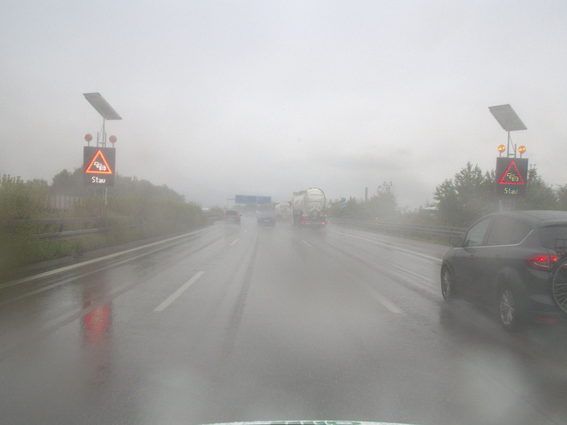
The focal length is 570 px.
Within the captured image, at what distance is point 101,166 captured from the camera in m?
26.5

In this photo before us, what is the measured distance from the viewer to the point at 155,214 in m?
32.2

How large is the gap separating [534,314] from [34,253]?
13.2 m

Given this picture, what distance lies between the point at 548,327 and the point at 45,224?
48.3 ft

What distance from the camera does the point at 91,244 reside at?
20553mm

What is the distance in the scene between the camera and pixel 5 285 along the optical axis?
11687mm

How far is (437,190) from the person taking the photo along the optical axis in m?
46.1

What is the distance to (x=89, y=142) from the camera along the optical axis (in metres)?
26.5

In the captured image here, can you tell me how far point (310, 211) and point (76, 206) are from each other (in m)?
32.1

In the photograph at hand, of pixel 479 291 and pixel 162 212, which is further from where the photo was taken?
pixel 162 212

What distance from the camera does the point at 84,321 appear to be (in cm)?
2627

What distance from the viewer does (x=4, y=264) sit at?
45.1ft

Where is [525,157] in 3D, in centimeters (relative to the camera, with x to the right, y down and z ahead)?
(1106, -240, 2613)

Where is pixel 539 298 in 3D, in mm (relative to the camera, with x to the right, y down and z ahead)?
(2928, 939, 6532)

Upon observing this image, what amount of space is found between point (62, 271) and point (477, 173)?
37.8 m

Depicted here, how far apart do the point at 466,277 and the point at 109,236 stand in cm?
1735

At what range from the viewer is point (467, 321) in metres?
8.06

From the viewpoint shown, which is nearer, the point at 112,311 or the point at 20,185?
the point at 20,185

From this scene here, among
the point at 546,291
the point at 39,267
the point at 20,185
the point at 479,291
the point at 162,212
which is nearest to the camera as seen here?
the point at 546,291

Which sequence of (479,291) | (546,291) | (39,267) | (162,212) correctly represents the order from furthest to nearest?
(162,212) > (39,267) > (479,291) > (546,291)

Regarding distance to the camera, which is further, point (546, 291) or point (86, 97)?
point (86, 97)

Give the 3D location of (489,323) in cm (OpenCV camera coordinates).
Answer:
(280, 143, 776)

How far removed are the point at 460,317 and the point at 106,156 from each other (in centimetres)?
2147
